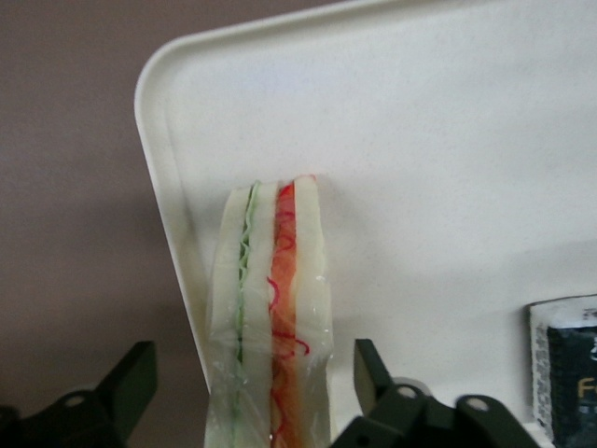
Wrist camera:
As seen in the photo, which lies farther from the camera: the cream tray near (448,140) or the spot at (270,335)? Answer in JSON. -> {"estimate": "cream tray near (448,140)"}
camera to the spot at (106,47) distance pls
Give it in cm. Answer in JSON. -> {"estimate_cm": 19}
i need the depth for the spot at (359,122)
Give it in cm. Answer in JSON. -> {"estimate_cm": 19}
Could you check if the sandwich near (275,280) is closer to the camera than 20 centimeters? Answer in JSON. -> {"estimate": true}
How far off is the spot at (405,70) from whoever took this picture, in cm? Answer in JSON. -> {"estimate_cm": 18}
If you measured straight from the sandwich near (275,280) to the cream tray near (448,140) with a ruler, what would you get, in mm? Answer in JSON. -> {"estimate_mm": 115}
